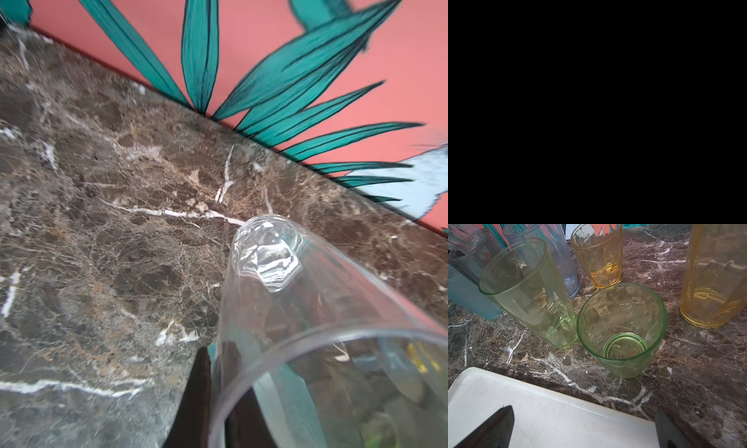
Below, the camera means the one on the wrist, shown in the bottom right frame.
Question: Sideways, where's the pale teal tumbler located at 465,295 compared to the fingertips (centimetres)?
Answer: left by 23.4 centimetres

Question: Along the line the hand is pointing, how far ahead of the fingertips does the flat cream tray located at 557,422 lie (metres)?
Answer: 0.062 metres

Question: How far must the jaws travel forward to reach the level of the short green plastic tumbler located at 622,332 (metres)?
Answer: 0.138 metres

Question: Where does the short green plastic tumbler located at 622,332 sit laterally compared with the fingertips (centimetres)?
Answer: right by 5.8 centimetres

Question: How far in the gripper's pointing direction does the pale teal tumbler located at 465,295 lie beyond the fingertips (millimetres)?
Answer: 226 millimetres

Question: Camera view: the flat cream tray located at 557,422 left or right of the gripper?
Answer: left

